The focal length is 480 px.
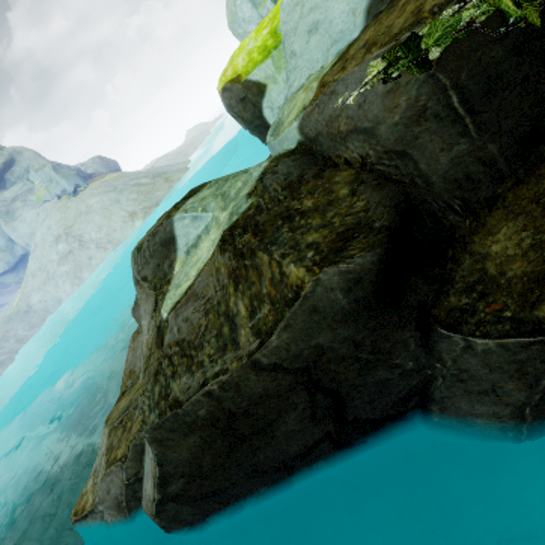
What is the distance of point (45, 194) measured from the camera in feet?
174

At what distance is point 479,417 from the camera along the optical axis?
3.09 m

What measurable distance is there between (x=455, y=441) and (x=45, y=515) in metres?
25.3

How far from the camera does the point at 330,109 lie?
14.0 ft

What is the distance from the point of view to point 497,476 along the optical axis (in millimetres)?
3283

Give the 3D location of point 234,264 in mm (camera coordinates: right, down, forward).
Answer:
(-323, -59, 4013)

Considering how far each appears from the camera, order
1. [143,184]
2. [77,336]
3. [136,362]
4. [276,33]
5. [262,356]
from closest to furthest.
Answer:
1. [262,356]
2. [276,33]
3. [136,362]
4. [77,336]
5. [143,184]

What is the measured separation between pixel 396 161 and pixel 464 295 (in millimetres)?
1297

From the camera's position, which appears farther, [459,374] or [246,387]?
[246,387]

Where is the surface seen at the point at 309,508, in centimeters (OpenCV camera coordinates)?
(33, 216, 431)

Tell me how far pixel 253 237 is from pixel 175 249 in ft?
4.48

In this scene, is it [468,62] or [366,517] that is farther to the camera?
[366,517]

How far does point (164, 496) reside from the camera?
14.0 feet

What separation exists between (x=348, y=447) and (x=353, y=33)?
391 centimetres

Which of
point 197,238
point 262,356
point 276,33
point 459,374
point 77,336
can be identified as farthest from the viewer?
point 77,336

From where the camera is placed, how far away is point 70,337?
3588 centimetres

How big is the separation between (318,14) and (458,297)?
355cm

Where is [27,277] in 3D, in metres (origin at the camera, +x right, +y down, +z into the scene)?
(-24.56, 0.64, 48.14)

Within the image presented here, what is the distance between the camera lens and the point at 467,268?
3.09 m

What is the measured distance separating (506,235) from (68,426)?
100ft

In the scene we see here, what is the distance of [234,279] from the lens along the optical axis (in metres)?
3.93

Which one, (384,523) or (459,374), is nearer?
(459,374)

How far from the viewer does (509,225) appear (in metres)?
3.06
